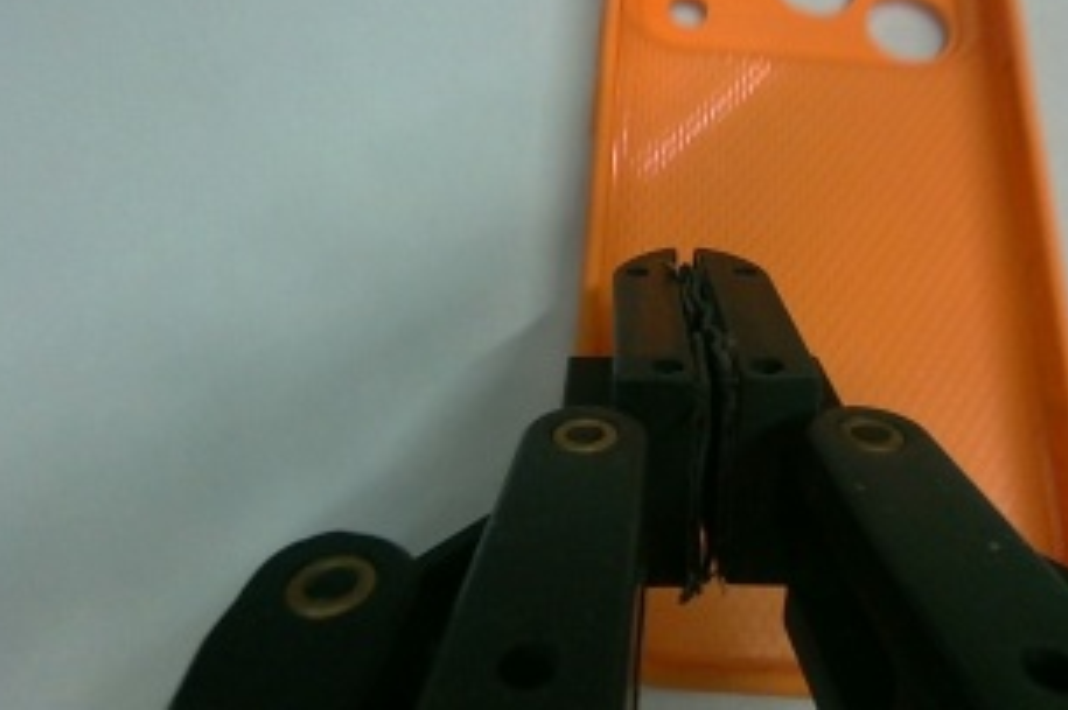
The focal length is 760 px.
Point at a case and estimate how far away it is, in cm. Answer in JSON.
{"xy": [852, 222], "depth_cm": 13.1}
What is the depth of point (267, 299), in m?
0.12
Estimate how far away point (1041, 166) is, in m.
0.13
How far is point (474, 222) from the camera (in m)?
0.13
